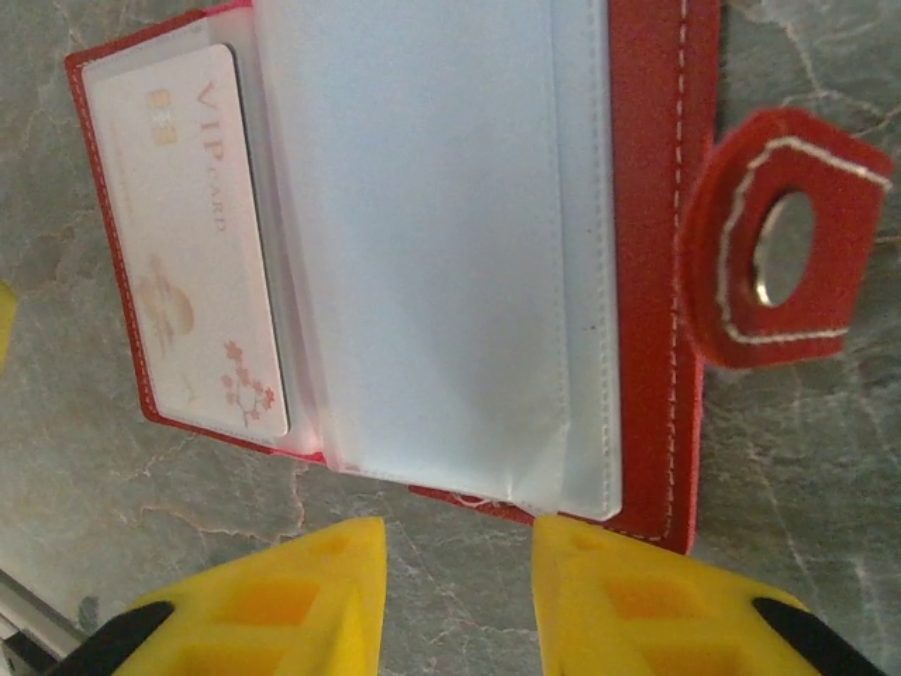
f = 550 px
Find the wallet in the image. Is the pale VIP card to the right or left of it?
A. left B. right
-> A
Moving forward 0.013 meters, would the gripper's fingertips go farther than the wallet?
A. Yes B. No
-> B
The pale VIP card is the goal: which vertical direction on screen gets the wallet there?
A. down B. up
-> B
